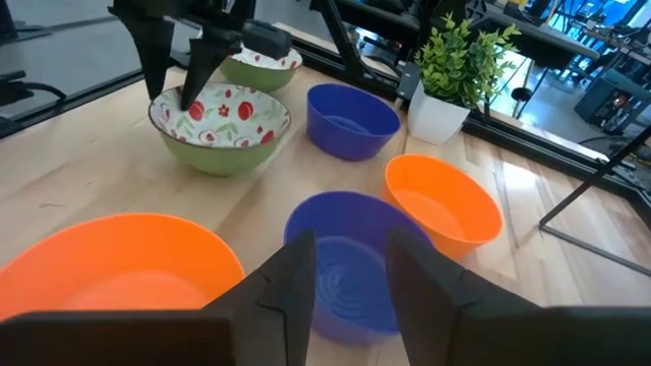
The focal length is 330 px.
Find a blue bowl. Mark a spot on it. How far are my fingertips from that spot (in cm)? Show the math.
Where the fingertips would meet: pixel (355, 242), depth: about 10.9 cm
Blue bowl: pixel (351, 219), depth: about 28.1 cm
Forward = object depth - fingertip depth = 28.1 - 10.9 = 17.2 cm
Right of the fingertips: about 1.3 cm
Down from the fingertips: about 0.9 cm
Distance = sqrt(forward^2 + right^2 + down^2) = sqrt(17.2^2 + 1.3^2 + 0.9^2) = 17.3 cm
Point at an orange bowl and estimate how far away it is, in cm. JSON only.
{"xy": [430, 189], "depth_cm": 36.8}
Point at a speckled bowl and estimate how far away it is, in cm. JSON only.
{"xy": [249, 69], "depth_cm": 38.7}
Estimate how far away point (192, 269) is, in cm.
21.1
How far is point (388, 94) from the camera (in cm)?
55.9
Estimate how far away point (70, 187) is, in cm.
25.2
